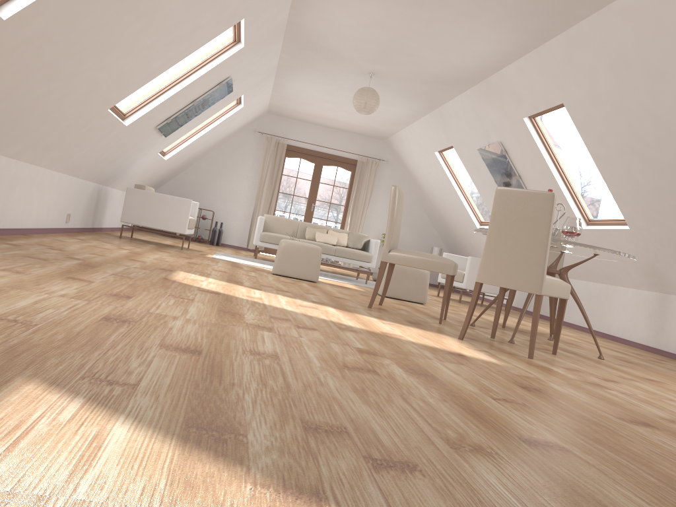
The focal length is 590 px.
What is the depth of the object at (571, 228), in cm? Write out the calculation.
Edge pixels: (571, 216), (571, 240)
Actual size ≈ 16.9 cm
Size in the image = 240 - 216 = 24 px
Depth = focal length × actual size / size in the image = 590 × 16.9 / 24 = 415.5 cm
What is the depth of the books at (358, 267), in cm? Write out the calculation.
Edge pixels: (346, 266), (367, 268)
Actual size ≈ 29.3 cm
Size in the image = √((367 - 346)² + (268 - 266)²) = 21 px
Depth = focal length × actual size / size in the image = 590 × 29.3 / 21 = 823.2 cm
